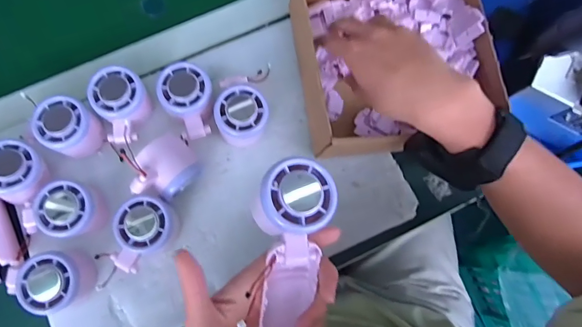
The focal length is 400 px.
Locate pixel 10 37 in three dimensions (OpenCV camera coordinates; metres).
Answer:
(-0.627, -0.282, 0.849)

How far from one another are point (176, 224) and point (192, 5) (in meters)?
0.60

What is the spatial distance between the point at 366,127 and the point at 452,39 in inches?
5.52

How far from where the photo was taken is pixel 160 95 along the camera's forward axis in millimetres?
404

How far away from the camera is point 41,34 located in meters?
0.88

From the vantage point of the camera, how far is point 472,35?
45.7 cm

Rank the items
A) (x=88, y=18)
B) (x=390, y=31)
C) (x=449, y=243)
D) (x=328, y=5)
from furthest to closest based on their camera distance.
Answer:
1. (x=88, y=18)
2. (x=449, y=243)
3. (x=328, y=5)
4. (x=390, y=31)

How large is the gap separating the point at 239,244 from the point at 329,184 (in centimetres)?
18.5

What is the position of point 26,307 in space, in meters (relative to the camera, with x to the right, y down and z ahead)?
(-0.242, 0.132, 0.352)

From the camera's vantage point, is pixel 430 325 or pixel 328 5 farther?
pixel 430 325

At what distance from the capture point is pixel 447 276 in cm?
61.4

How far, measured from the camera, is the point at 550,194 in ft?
1.10

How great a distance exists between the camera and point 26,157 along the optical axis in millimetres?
379

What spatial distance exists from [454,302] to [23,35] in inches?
39.56

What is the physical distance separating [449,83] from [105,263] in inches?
14.76

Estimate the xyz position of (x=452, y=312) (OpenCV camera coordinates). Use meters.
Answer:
(0.225, 0.209, 0.591)

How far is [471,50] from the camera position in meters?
0.47

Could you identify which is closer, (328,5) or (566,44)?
(566,44)

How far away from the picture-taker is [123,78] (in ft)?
1.32

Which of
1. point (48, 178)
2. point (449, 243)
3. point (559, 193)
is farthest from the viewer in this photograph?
point (449, 243)

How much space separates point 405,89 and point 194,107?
0.21 metres

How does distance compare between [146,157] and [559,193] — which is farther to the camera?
[146,157]

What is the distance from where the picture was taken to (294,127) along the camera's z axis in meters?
0.47
